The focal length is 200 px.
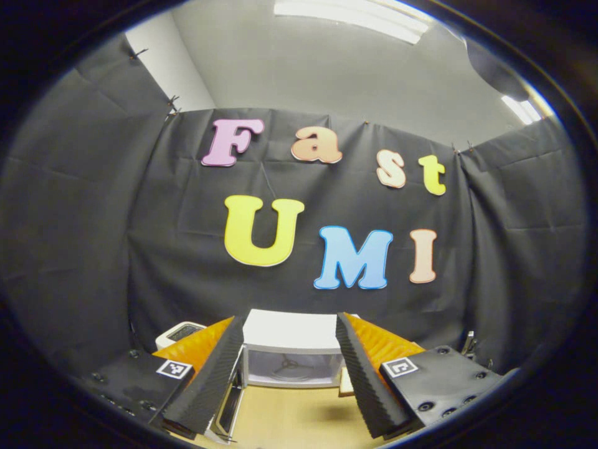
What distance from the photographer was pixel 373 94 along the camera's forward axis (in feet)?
5.533

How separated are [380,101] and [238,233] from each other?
88.73 inches

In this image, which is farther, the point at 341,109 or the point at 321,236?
the point at 341,109

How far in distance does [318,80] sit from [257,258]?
2212 mm

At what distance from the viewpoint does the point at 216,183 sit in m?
0.874

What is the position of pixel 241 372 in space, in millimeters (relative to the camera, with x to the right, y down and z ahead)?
(-172, 527, 439)

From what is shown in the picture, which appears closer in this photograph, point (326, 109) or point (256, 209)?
point (256, 209)

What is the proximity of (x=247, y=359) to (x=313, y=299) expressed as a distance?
435mm

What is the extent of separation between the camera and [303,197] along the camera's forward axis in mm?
906

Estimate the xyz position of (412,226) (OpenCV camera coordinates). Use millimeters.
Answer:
(587, 9, 917)

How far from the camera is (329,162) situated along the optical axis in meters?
0.934

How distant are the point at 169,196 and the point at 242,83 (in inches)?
77.65

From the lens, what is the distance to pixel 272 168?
3.019ft

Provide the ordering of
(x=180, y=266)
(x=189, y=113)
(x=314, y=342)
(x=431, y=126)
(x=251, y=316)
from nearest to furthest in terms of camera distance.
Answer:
(x=314, y=342) → (x=251, y=316) → (x=180, y=266) → (x=189, y=113) → (x=431, y=126)

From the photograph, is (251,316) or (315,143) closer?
(251,316)

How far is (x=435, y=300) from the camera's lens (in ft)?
2.672

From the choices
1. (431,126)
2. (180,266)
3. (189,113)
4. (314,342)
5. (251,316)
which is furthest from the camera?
(431,126)

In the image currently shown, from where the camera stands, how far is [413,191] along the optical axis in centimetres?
95.1

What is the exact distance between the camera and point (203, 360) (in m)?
0.076

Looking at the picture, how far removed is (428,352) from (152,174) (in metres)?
1.179

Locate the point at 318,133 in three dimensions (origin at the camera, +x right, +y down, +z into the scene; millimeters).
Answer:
(110, -551, 957)

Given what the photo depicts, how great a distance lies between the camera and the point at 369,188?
93.0 centimetres

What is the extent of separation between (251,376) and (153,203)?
96.8 cm
